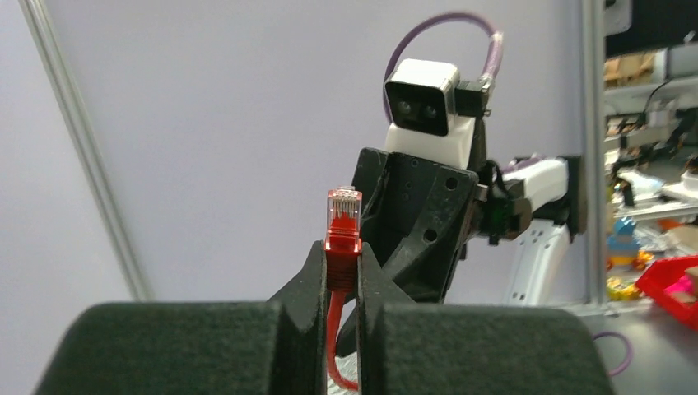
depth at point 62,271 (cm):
69.3
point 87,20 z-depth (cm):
72.2
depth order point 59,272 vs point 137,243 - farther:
point 137,243
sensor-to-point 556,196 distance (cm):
48.6
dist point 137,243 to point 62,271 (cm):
16.3
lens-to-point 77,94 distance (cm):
76.4
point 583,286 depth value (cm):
72.6
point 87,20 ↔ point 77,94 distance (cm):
15.4
